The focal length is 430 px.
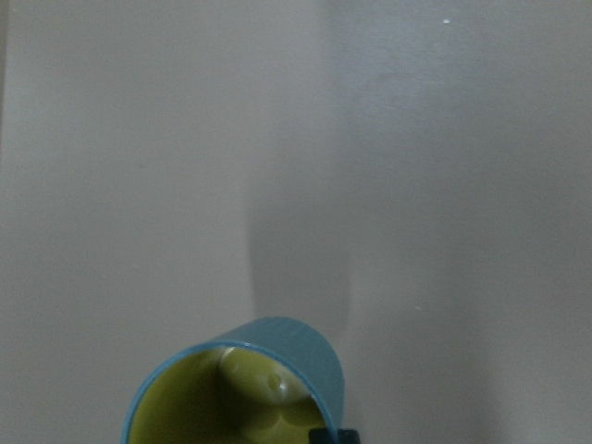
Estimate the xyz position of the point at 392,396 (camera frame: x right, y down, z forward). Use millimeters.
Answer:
(71, 131, 318)

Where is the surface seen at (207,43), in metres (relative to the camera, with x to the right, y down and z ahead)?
(-0.084, -0.166, 0.402)

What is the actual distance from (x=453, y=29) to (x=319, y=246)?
0.203 meters

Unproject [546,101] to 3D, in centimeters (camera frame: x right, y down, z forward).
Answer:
(18.3, -8.8, 31.4)

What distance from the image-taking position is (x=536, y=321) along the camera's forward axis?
0.977 ft

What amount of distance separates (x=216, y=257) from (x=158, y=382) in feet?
0.553

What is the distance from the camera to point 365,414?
32.2 cm

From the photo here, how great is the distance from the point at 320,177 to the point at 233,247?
3.78 inches

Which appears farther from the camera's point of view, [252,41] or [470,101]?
[252,41]

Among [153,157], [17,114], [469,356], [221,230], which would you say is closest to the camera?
[469,356]

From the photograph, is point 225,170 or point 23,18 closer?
point 225,170

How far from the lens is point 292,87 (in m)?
0.372

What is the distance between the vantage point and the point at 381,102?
34.8cm

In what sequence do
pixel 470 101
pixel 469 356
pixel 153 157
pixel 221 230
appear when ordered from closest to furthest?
1. pixel 469 356
2. pixel 470 101
3. pixel 221 230
4. pixel 153 157

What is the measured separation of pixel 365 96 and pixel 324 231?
0.117 m

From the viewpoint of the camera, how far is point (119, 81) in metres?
0.425

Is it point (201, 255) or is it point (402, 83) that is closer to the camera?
point (402, 83)

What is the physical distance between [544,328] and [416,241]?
4.10 inches

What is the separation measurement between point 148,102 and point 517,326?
37.1 centimetres

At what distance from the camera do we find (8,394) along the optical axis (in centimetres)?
41.7

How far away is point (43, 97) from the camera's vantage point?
17.75 inches

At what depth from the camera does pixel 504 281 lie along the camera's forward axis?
12.07 inches

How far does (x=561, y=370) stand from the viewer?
0.951 ft
